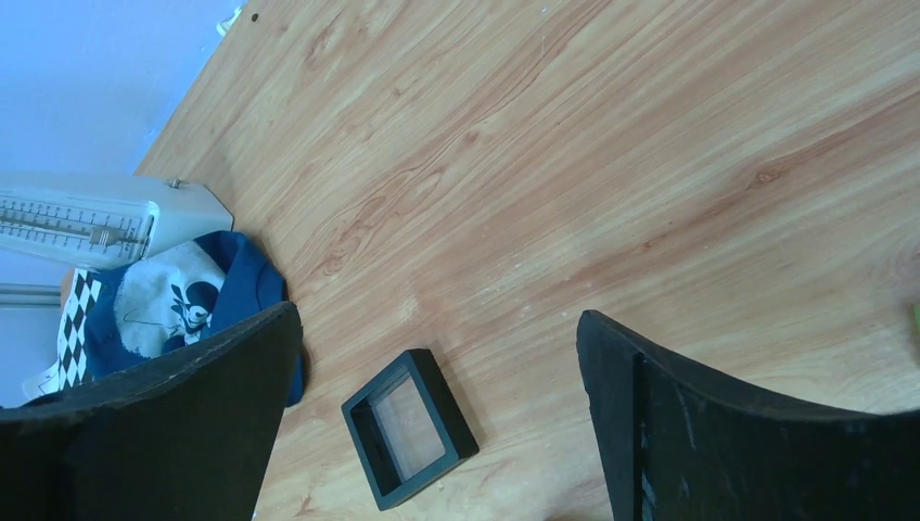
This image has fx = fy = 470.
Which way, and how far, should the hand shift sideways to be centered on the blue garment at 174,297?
Left 24.8 cm.

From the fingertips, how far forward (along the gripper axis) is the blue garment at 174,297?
Approx. 15.6 cm.

